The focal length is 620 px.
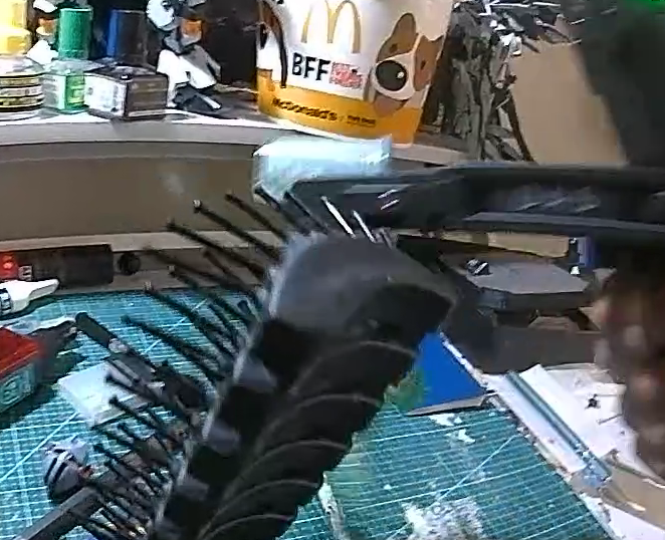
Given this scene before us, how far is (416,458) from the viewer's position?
14.67 inches

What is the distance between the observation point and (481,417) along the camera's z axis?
0.436m

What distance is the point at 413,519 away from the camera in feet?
1.057

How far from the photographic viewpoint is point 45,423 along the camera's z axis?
0.313 meters

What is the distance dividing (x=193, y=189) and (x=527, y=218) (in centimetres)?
43.4

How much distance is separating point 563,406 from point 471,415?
0.097m

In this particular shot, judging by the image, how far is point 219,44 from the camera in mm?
507

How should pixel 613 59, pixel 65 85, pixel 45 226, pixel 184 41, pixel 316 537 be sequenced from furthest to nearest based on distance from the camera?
pixel 45 226 → pixel 184 41 → pixel 65 85 → pixel 316 537 → pixel 613 59

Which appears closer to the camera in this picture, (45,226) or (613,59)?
(613,59)

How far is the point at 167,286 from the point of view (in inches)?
19.69

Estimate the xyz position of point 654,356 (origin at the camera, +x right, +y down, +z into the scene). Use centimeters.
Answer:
(10.8, 2.1, 18.6)

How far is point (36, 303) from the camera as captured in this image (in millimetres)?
427

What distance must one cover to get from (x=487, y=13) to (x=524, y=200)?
0.412m

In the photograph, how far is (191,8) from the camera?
0.404 m

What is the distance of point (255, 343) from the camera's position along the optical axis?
0.192 feet

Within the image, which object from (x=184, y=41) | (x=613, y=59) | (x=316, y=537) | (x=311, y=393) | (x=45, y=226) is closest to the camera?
(x=311, y=393)

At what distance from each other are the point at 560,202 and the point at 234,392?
121 mm

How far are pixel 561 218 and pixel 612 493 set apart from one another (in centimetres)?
32.8

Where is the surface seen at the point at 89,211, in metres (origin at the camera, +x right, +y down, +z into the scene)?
(-0.202, -0.055, 0.502)

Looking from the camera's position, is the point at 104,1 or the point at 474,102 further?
the point at 474,102

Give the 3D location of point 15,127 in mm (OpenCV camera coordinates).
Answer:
(-198, -102, 364)

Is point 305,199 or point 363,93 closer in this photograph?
point 305,199

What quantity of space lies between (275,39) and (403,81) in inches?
3.86
